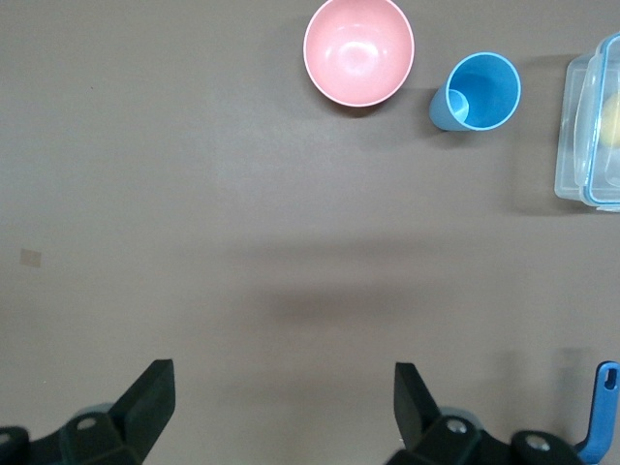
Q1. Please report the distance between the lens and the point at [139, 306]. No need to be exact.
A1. Looks like 55 cm.

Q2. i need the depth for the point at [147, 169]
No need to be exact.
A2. Estimated at 52 cm.

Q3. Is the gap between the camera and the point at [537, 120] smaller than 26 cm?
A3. No

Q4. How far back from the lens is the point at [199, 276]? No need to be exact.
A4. Roughly 55 cm.

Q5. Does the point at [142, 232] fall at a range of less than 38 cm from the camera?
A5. No

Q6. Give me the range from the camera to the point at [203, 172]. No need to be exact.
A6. Close to 53 cm.

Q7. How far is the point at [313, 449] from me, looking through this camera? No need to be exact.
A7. Around 59 cm.

